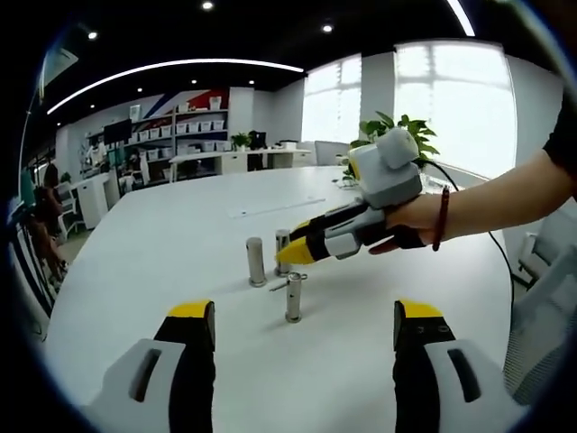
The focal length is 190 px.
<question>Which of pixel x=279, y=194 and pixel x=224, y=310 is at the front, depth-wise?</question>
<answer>pixel x=224, y=310</answer>
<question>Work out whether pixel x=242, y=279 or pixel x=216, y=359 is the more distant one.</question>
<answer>pixel x=242, y=279</answer>
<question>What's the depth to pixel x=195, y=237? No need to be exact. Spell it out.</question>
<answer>three hundred forty-six millimetres</answer>
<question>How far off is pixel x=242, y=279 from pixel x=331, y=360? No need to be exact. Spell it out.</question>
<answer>one hundred sixty-three millimetres</answer>
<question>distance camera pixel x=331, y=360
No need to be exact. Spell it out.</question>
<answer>one hundred forty-six millimetres</answer>
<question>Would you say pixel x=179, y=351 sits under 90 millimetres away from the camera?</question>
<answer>yes</answer>
